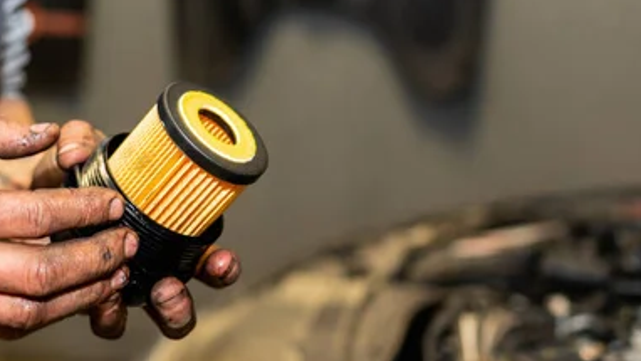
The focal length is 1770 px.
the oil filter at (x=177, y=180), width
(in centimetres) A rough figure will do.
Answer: roughly 6 centimetres
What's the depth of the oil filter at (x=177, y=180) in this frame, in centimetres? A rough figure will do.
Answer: About 77 centimetres from the camera.
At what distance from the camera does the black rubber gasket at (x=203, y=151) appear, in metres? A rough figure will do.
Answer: The black rubber gasket at (x=203, y=151) sits about 0.76 metres away.
